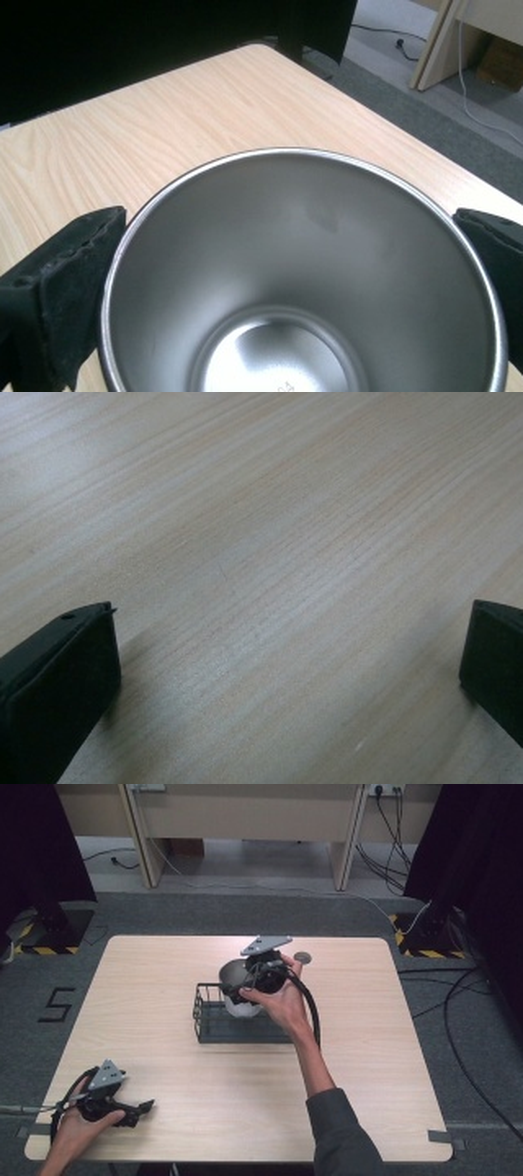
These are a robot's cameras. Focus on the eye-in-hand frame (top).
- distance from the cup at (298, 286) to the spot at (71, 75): 74.5 cm.
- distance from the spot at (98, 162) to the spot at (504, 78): 187.2 cm.
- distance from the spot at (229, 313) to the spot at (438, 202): 30.2 cm.
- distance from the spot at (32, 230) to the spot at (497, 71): 193.8 cm.
